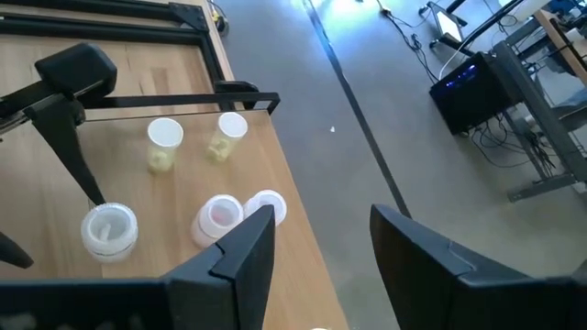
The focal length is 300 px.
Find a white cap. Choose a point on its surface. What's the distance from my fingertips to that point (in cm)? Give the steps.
Where the fingertips would meet: pixel (328, 215), depth ≈ 10.9 cm
White cap: pixel (163, 131), depth ≈ 23.5 cm
Forward = object depth − fingertip depth = 23.5 − 10.9 = 12.6 cm
Right of the fingertips ≈ -11.9 cm
Down from the fingertips ≈ -4.5 cm
Straight-line distance = √(forward² + right² + down²) = √(12.6² + (-11.9)² + (-4.5)²) = 17.9 cm
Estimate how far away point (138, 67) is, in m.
0.473
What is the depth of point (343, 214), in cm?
164.0
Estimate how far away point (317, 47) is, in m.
2.170
